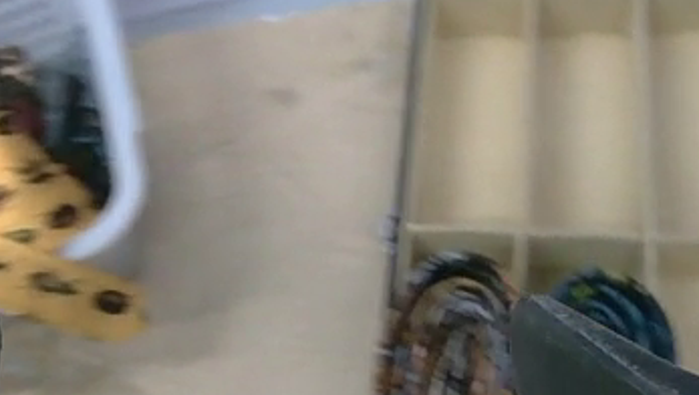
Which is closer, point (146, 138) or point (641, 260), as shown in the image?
point (641, 260)

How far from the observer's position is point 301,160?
1.786 ft

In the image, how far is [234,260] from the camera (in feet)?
1.691

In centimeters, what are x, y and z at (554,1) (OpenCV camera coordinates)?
(11.5, -11.1, 51.6)

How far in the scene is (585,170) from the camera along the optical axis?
474 mm

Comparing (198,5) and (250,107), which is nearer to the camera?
(250,107)

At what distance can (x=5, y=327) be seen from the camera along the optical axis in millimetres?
515

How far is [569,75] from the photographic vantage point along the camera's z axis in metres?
0.506

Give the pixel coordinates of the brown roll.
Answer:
(450, 373)

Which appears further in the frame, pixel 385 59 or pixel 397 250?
pixel 385 59

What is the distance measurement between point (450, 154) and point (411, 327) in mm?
123

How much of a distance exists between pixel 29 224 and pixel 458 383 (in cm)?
21.2

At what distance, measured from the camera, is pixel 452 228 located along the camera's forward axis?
449 mm

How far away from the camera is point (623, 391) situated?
108 mm

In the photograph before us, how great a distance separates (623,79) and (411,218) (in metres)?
0.143

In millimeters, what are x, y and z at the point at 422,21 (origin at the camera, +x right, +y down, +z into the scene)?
(41, -102, 520)

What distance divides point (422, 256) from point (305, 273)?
0.079 metres

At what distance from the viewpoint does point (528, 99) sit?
0.490 meters
